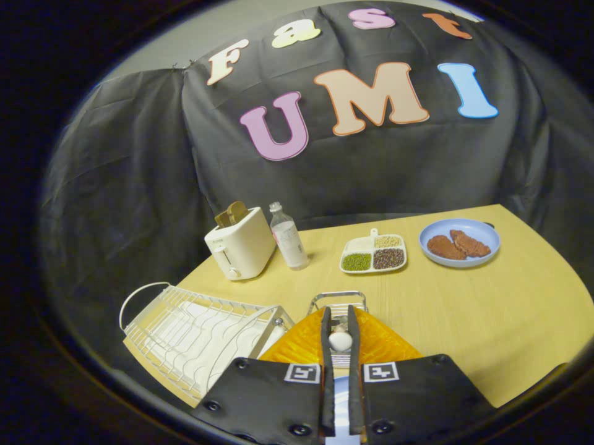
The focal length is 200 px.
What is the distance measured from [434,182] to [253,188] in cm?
76.5

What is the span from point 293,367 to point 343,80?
840 mm

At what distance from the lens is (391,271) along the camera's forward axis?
0.379 metres

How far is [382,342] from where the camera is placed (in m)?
0.081

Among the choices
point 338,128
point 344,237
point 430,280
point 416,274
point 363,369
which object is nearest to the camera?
point 363,369

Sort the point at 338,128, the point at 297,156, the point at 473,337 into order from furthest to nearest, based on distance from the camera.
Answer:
1. the point at 297,156
2. the point at 338,128
3. the point at 473,337

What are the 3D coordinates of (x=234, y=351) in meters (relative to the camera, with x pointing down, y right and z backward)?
(0.275, -0.139, -0.299)

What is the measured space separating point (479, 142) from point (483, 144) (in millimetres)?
18

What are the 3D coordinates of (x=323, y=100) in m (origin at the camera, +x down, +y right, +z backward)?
(-0.524, 0.067, -0.625)

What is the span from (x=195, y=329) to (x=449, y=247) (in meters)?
0.646

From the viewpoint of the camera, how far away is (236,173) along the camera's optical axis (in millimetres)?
936

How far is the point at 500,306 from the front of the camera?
16.6cm

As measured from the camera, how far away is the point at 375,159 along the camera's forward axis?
0.647 m

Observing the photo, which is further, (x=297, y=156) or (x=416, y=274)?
(x=297, y=156)

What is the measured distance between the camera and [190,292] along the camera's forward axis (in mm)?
439

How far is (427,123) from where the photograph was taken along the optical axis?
1.635ft

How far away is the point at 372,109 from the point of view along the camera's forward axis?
1.858 feet

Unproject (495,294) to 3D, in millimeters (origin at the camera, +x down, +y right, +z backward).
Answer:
(139, 319, -192)

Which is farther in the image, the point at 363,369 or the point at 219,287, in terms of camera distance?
the point at 219,287

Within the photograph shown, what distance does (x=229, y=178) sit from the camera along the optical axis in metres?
0.967

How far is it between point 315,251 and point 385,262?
232 mm

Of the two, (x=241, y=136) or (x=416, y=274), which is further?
(x=241, y=136)

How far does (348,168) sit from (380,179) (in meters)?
0.128
